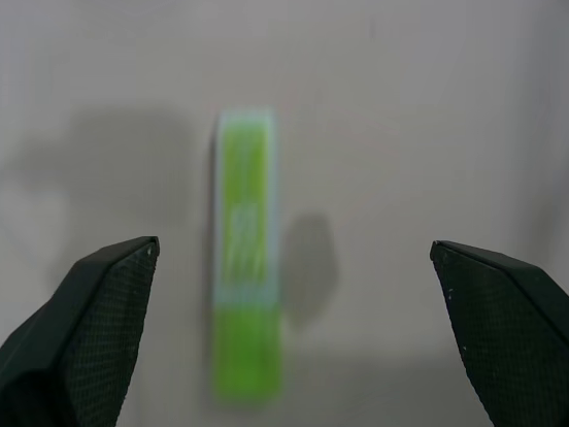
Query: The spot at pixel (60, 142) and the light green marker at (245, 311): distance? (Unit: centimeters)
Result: approx 11.3 centimeters
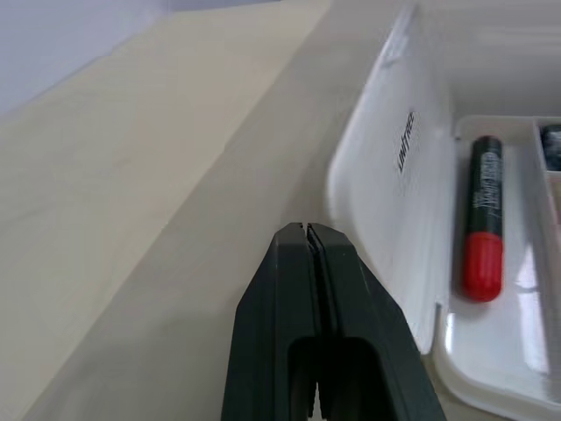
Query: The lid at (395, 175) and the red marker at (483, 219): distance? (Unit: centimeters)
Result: approx 5.8 centimeters
